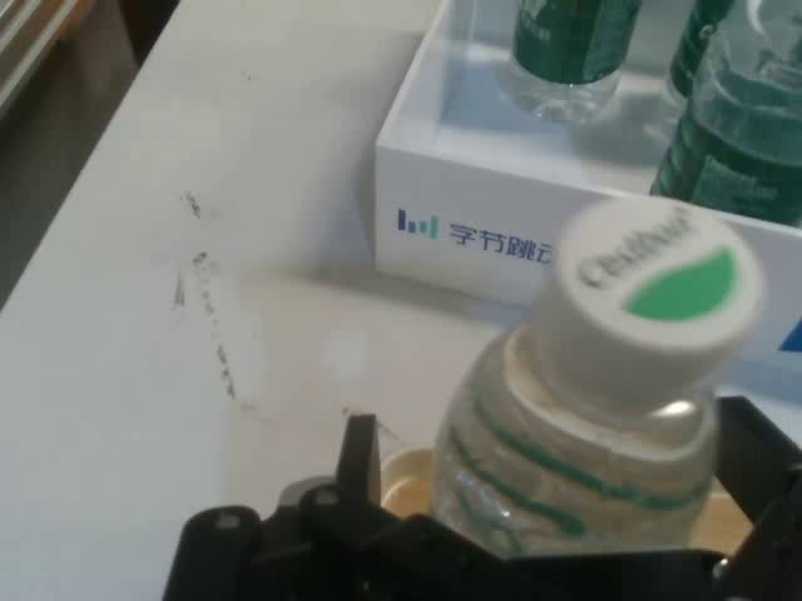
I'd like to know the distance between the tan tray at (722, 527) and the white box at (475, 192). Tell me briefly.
158 millimetres
